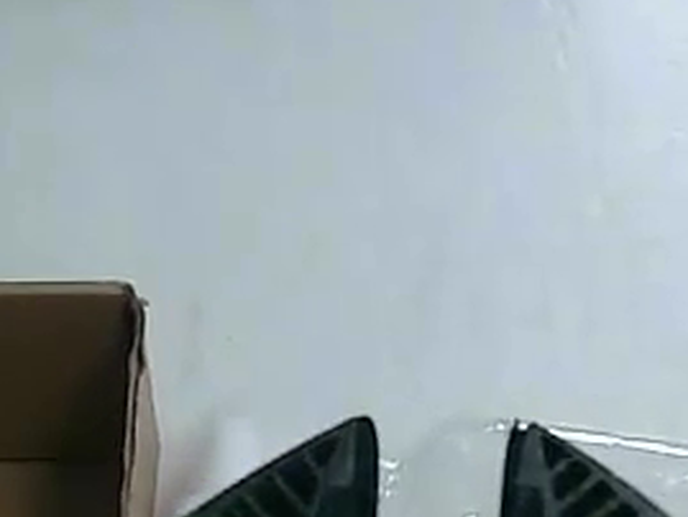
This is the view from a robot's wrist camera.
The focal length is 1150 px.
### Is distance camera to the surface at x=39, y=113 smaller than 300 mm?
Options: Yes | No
No

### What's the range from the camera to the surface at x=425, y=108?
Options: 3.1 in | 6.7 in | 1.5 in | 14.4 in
14.4 in

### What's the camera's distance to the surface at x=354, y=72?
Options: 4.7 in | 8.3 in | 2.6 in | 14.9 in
14.9 in

